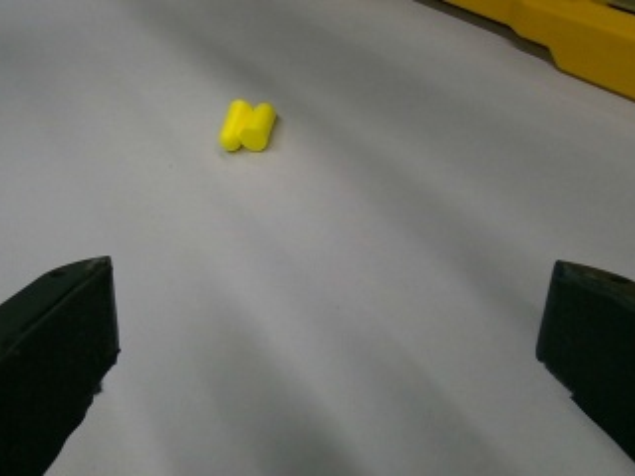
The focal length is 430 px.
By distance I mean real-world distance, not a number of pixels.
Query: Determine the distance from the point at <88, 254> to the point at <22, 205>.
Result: 2.1 inches
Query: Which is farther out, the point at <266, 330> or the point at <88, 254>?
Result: the point at <88, 254>
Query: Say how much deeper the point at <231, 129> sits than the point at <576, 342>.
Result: 4.1 inches
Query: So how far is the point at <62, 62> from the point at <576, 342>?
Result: 12.1 inches
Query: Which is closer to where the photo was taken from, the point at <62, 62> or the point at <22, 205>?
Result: the point at <22, 205>
